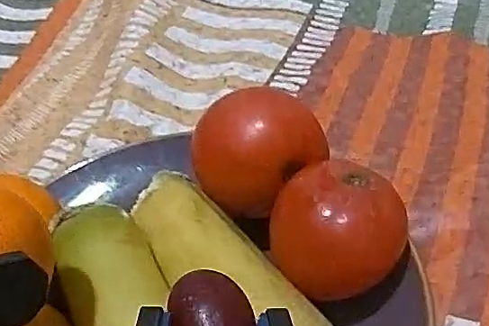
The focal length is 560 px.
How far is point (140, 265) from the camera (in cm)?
17.0
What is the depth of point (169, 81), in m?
0.297
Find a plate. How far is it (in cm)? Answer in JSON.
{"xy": [385, 325], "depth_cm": 17.0}
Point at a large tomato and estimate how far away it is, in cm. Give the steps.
Pixel: (340, 223)
Edges: (287, 278), (386, 179)
Size in pixels = sqrt((386 - 287)^2 + (278 - 179)^2) = 140 px
Actual size: about 4.5 cm
Depth = focal length * actual size / size in pixels = 560 * 4.5 / 140 = 18.0 cm
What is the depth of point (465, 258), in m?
0.186
